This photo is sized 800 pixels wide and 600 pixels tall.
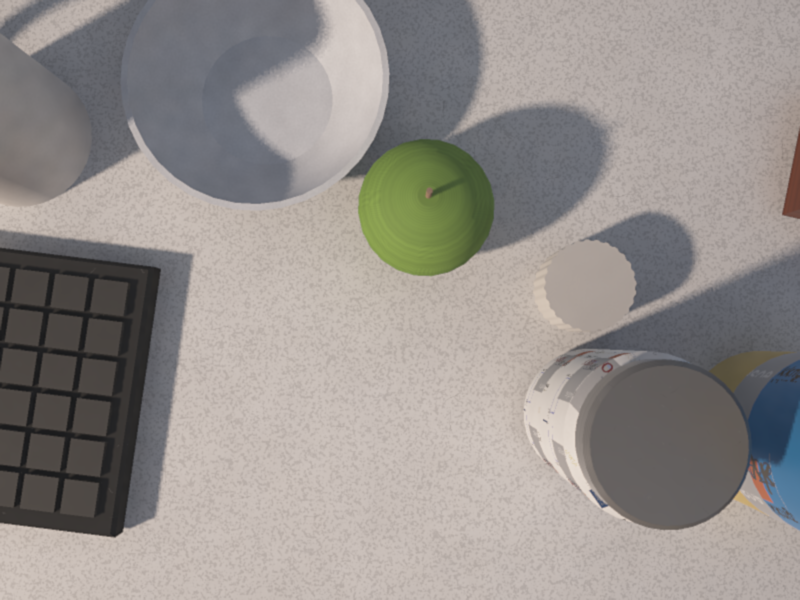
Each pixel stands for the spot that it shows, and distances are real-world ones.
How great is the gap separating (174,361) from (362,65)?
17.2cm

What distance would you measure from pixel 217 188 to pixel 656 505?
9.12 inches

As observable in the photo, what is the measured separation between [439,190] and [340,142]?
0.072 m

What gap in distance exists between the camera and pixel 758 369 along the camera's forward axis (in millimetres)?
313

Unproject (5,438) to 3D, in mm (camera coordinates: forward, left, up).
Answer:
(337, 186, -65)

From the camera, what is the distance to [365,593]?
0.350 meters

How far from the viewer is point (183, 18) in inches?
13.58

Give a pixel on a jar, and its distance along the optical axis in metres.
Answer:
(640, 434), 0.245 metres

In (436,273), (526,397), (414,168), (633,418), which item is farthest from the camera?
(526,397)

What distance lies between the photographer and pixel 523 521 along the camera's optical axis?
1.155 ft

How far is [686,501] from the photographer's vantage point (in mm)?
244

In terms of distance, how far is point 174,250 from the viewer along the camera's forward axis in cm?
35.9

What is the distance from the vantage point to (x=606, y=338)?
357 mm

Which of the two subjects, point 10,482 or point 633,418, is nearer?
point 633,418

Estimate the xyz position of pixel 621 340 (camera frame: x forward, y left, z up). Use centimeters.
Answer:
(35.7, -11.0, -2.0)

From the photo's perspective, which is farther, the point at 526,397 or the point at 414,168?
the point at 526,397

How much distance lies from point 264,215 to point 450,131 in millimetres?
103

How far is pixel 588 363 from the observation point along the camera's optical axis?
0.285 m
